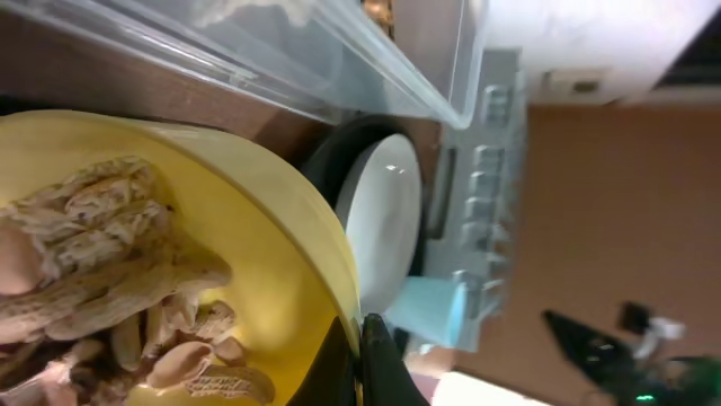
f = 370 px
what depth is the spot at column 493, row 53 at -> 22.0 in
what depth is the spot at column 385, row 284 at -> 16.2 in
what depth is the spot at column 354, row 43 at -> 4.9 in
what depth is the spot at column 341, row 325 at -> 3.2 in
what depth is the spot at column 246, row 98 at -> 8.2 in
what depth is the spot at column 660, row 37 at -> 25.6 in
